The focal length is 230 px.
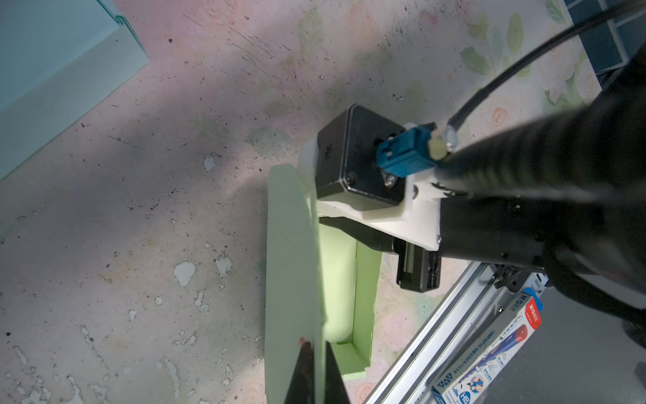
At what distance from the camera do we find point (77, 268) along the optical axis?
0.196m

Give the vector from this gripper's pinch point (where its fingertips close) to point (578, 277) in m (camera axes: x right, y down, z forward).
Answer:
(0.117, -0.028, 0.005)

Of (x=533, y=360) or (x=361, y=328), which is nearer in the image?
(x=361, y=328)

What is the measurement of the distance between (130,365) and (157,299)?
0.061 meters

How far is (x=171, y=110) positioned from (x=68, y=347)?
8.46 inches

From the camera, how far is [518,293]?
0.329 metres

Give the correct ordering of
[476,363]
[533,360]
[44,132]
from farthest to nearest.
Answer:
[533,360] > [476,363] > [44,132]

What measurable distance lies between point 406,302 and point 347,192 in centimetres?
25.3

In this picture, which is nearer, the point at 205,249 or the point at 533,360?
the point at 205,249

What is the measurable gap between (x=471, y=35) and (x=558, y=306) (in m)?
0.404

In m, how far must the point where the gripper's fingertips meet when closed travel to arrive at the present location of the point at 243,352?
0.176

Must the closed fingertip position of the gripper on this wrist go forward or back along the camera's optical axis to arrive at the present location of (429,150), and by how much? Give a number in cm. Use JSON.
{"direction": "back", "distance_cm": 2.2}

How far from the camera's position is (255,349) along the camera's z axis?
238mm

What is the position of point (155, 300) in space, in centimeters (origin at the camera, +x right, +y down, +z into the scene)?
(-14.8, 7.0, 21.2)

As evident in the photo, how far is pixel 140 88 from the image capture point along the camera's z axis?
0.666 feet

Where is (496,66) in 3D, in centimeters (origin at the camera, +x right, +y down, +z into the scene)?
(25.2, -19.9, 31.3)

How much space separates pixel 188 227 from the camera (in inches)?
8.56

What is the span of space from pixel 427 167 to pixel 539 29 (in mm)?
454

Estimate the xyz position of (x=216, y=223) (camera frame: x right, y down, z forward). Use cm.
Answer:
(-9.7, 0.2, 22.4)

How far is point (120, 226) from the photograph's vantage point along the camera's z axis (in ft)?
0.666

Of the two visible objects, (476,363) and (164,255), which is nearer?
(164,255)

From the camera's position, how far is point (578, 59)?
1.163 ft

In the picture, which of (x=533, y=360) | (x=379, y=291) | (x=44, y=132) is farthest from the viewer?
(x=533, y=360)

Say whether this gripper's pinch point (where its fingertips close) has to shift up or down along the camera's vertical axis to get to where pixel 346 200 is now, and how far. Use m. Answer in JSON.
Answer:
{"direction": "up", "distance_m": 0.058}

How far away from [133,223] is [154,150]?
0.065 meters

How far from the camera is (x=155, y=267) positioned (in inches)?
8.32

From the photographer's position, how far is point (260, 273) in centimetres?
23.7
